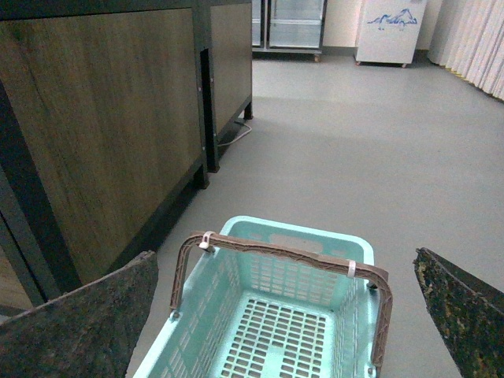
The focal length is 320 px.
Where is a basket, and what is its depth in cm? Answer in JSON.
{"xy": [264, 310], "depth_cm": 66.5}
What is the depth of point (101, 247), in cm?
55.6
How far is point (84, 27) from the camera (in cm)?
47.3
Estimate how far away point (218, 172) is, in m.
1.233
